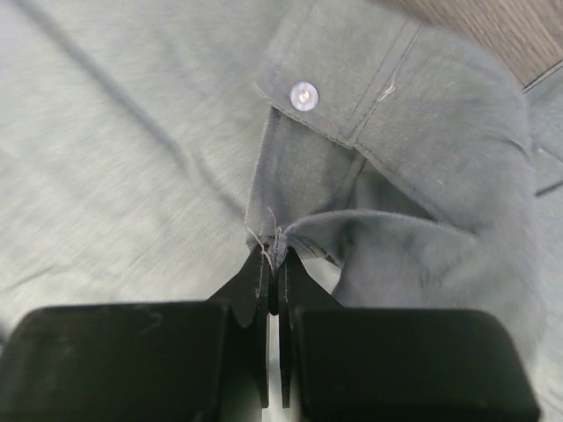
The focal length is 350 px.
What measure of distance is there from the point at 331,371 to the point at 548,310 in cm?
23.3

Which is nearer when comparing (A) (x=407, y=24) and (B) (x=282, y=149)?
(A) (x=407, y=24)

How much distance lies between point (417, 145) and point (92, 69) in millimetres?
156

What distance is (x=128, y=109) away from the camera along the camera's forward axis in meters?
0.17

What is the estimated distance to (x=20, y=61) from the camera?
0.537 ft

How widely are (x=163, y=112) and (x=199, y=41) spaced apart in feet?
0.12

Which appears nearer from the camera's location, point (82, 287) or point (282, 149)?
point (282, 149)

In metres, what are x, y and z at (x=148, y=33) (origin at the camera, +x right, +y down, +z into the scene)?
(-0.062, -0.081, 0.157)

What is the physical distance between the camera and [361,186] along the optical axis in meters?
0.17

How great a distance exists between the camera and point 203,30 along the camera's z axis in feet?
0.51

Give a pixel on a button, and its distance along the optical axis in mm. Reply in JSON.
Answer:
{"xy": [303, 91], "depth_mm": 150}

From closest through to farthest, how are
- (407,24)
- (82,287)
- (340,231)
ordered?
(407,24)
(340,231)
(82,287)

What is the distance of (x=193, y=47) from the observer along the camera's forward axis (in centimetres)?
15.8

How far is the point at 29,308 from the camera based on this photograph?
0.703 feet

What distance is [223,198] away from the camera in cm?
18.5

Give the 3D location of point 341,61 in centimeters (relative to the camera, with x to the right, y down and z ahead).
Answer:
(2.5, -6.2, 14.4)

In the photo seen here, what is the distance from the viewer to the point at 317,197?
0.17 meters

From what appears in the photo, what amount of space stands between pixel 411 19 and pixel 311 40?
0.133ft
